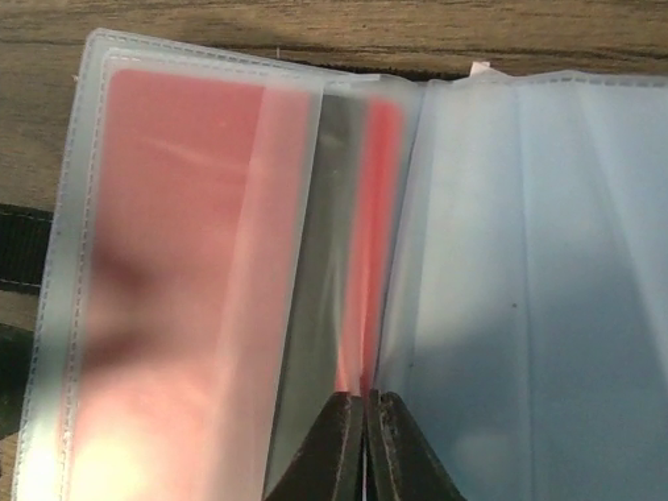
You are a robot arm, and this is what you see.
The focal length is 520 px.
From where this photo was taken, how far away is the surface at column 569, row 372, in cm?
9.1

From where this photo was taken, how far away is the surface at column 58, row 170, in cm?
13.4

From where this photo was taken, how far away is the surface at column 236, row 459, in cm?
10.9

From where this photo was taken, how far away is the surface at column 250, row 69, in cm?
10.7

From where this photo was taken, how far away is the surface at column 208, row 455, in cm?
11.0

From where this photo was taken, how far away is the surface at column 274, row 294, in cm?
10.7

